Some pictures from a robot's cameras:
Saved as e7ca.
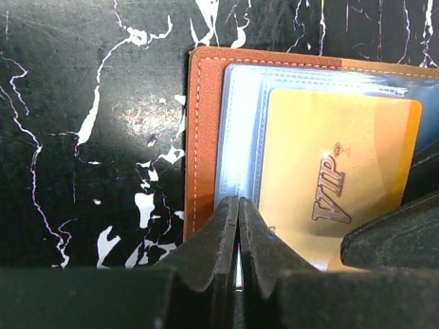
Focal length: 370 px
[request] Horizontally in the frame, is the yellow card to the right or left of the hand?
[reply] right
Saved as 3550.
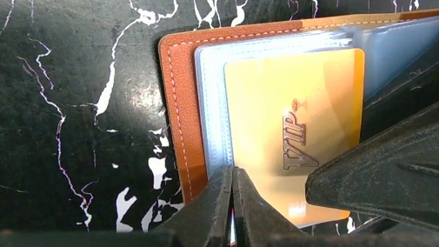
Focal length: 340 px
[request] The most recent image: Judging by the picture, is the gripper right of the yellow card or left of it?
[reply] left
